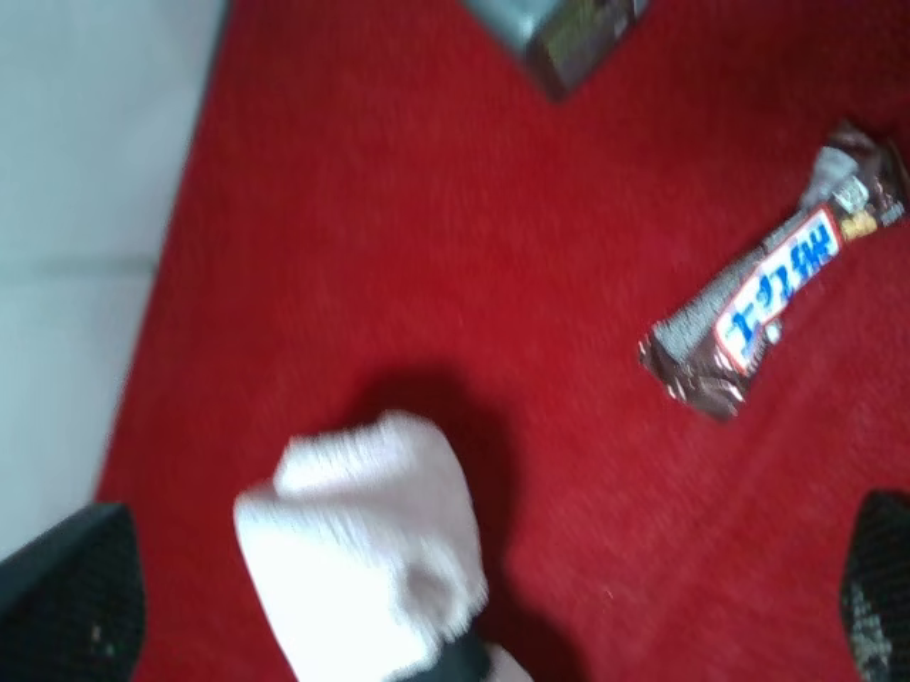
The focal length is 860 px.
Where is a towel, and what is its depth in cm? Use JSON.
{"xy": [359, 540], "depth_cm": 30.6}
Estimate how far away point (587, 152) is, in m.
0.357
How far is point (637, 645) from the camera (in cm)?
37.4
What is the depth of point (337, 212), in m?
0.382
